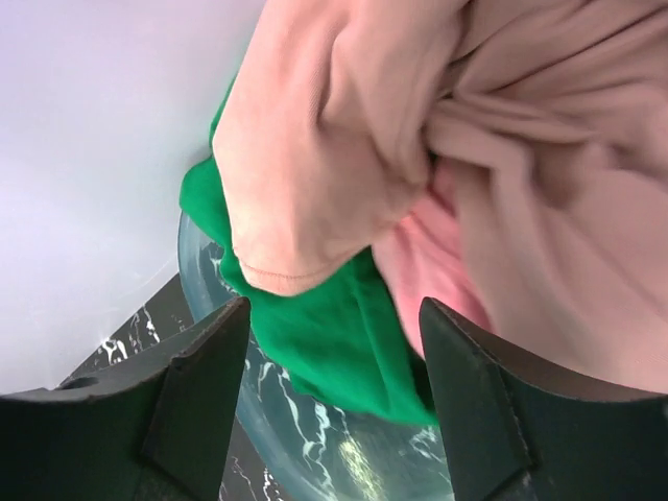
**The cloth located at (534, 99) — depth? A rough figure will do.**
~16 cm.

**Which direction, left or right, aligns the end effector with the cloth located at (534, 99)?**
Right.

